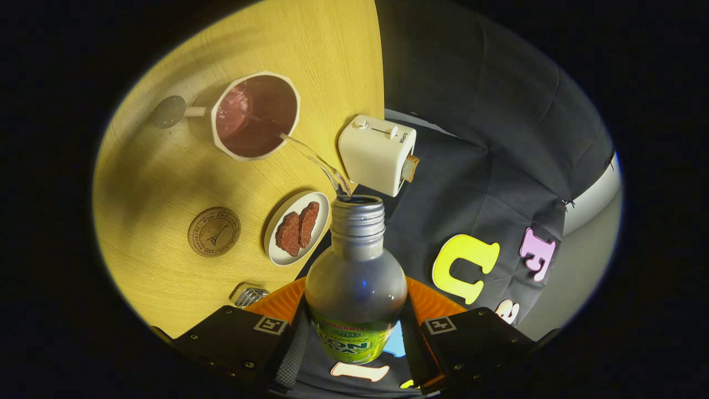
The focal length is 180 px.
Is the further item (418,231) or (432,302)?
(418,231)

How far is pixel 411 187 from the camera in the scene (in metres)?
0.767

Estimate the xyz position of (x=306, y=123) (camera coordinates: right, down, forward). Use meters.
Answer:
(-0.098, -0.175, 0.292)

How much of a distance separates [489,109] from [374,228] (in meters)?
0.973

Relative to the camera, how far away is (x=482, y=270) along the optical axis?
620 millimetres

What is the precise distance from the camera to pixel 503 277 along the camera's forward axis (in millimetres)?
596

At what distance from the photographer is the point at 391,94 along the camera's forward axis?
842mm

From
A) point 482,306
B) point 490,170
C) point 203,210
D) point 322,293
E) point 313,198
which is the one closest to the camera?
point 322,293

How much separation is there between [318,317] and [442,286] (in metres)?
0.693

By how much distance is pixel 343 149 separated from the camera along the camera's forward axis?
40.8 centimetres

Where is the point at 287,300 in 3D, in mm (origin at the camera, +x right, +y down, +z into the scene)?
(-47, 70, 97)

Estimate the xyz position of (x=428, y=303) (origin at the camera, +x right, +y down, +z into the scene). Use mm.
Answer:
(43, 70, 92)

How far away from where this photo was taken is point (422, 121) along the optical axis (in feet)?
3.104

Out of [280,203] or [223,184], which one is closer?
[223,184]

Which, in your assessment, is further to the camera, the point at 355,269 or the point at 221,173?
the point at 221,173

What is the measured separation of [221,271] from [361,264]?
302 mm

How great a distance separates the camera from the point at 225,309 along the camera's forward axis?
6.3 centimetres

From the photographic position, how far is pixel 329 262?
9.7cm

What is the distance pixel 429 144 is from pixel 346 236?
945 millimetres

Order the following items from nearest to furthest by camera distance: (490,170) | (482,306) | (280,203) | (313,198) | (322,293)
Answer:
(322,293) → (280,203) → (313,198) → (482,306) → (490,170)

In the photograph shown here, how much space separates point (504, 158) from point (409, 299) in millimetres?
1142

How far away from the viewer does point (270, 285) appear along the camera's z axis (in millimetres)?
393

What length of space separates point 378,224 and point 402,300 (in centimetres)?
5.9
